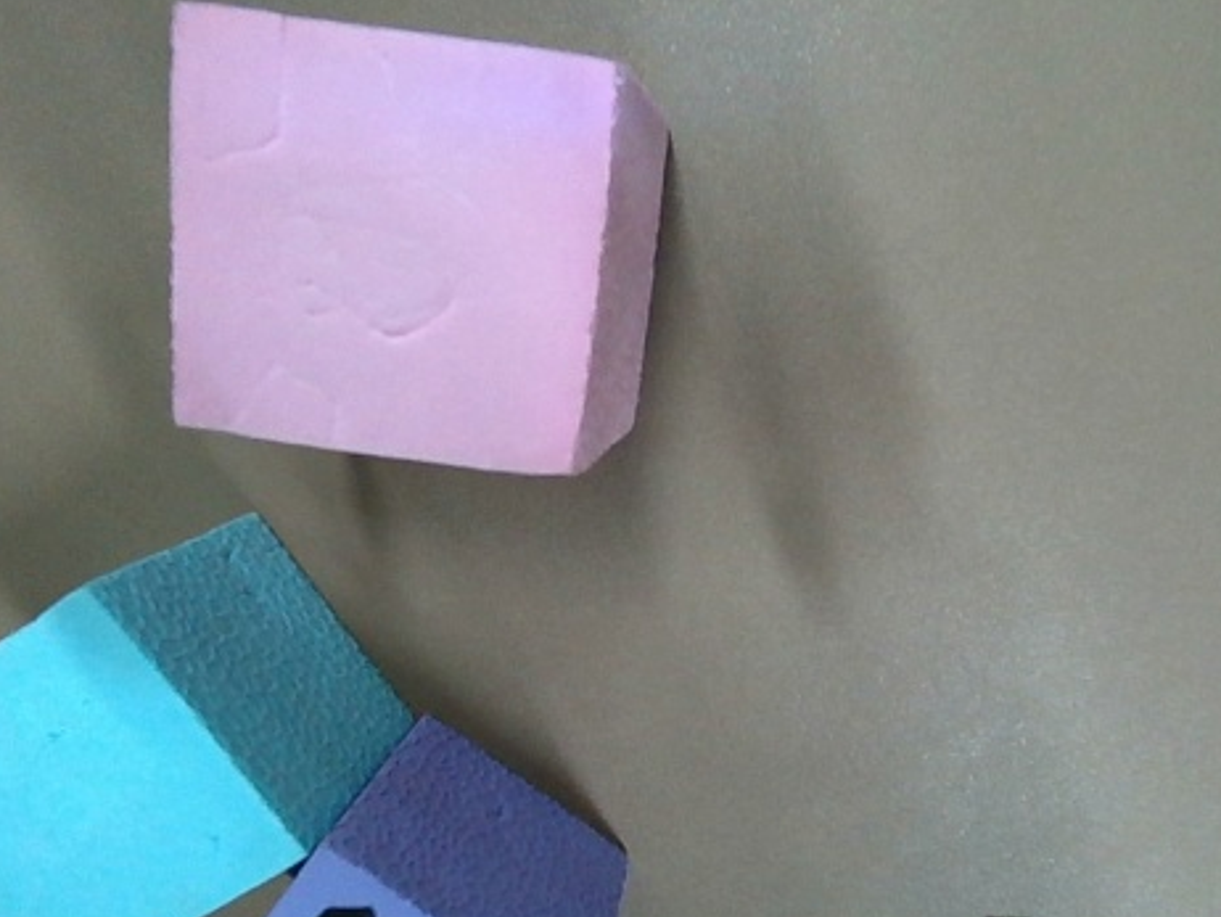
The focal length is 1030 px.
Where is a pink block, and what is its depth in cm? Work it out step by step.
Position in the image: (408, 268)
Opposite edges: (374, 453), (427, 36)
Span in pixels = sqrt((427 - 374)**2 + (453 - 36)**2) = 420 px
Physical span ~ 6.0 cm
Distance from the camera = focal length * physical span / span in pixels = 1030 * 6.0 / 420 = 14.7 cm
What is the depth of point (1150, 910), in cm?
24.4
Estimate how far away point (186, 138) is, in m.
0.146
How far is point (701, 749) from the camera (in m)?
0.236
